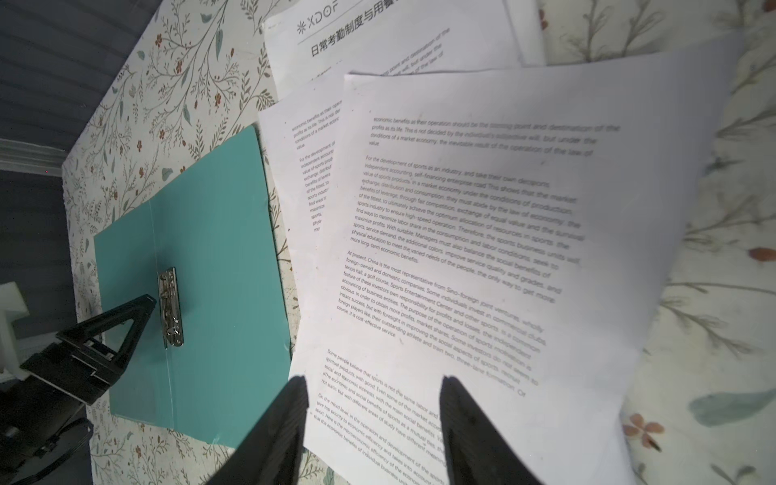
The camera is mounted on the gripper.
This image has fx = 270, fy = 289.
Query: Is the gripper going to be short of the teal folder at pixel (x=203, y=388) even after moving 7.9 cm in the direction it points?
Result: Yep
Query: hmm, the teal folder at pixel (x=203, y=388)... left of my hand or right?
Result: left
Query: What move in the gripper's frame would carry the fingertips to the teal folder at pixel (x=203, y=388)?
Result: Left by 20.5 cm, down by 21.7 cm, forward by 16.0 cm
